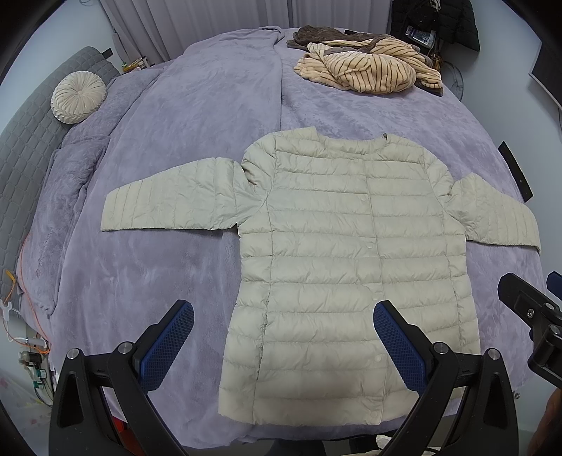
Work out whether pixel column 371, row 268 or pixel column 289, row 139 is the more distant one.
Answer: pixel column 289, row 139
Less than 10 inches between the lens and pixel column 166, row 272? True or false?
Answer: false
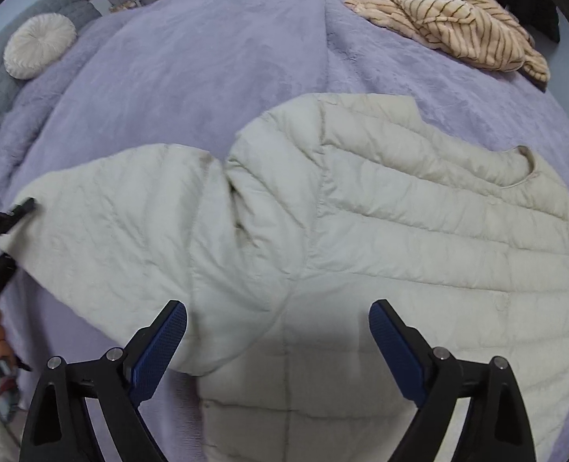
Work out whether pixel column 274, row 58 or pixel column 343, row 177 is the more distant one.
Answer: pixel column 274, row 58
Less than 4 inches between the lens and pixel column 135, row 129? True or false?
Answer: false
